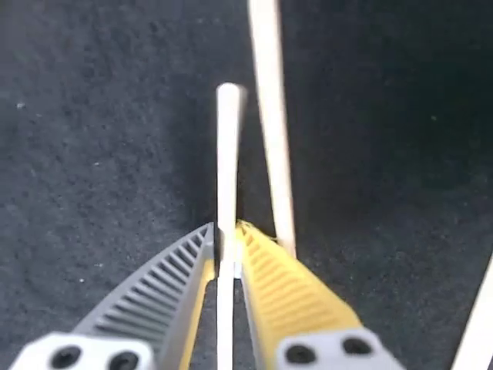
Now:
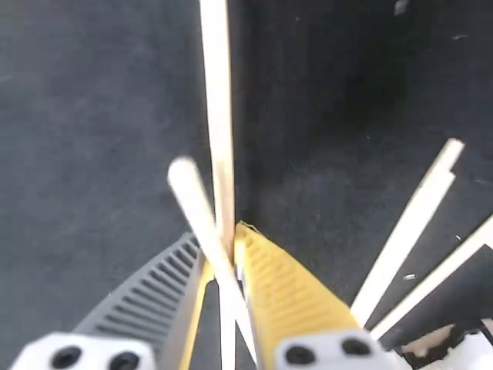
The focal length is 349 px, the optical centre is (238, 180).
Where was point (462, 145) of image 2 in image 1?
out of view
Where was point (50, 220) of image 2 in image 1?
[73, 257]
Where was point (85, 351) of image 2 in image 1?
on the gripper
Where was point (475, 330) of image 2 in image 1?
out of view
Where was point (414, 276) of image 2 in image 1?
out of view
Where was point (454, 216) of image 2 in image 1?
out of view
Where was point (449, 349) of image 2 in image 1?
out of view
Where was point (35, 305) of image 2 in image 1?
hidden
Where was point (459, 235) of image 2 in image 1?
out of view
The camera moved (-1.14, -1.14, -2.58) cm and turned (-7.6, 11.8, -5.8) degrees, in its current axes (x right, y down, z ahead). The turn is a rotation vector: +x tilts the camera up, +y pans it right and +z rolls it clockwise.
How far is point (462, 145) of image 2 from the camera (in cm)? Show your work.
In image 1: out of view, so can't triangulate
Depth by eye ≈ 13.8 cm
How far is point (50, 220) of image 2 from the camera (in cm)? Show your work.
In image 1: (73, 257)
Lens distortion: small
Corrected for the turn = (73, 257) rotated by (7.6, -11.8, 5.8) degrees = (-27, 194)
Shift in x = -27 − 50 = -77 px
Pixels from centre = -27 − 238 = -265 px
Depth = (focal length × move right − pixels from centre × move ahead) ÷ shift = (349 × (-1.14) − (-265) × (-2.58)) ÷ (-77) = (-397.86 − 683.7) ÷ (-77) = -1081.56 ÷ (-77) = 14.0 cm
